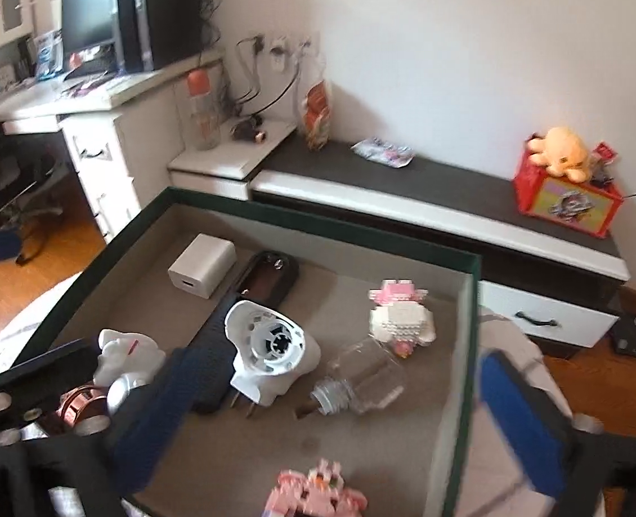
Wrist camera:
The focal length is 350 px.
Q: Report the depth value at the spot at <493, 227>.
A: 34 in
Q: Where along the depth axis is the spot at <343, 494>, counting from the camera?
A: 6 in
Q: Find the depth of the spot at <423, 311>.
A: 9 in
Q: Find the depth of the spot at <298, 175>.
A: 41 in
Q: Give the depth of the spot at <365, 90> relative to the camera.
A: 42 in
